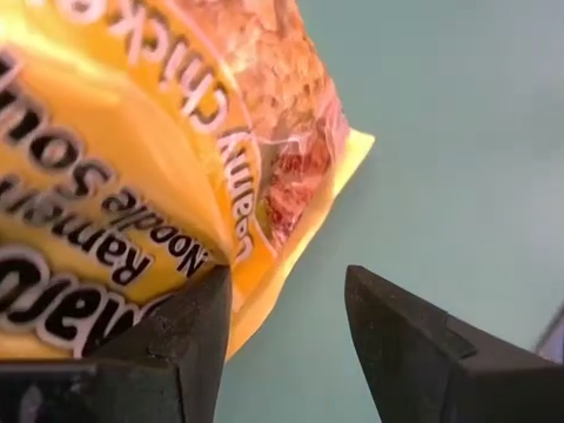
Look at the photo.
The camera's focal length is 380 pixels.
Please report the distance between the lens and point (x=425, y=190). Depth: 7.6 inches.
What distance is point (x=322, y=156) from the camera at? Roughly 4.8 inches from the viewpoint.
What is the true 3D distance from point (x=129, y=300) to point (x=209, y=78)? Somewhere around 2.0 inches.
How far does the camera sit from point (x=129, y=300)? Roughly 3.1 inches.
Estimate how far from the lens point (x=163, y=61) is. That's 2.8 inches.
Which of point (x=209, y=78) and point (x=410, y=141) is at the front, depth-wise? Point (x=209, y=78) is in front.
How far does point (x=96, y=60) lie from the point of view of this shot? 2.3 inches, roughly.
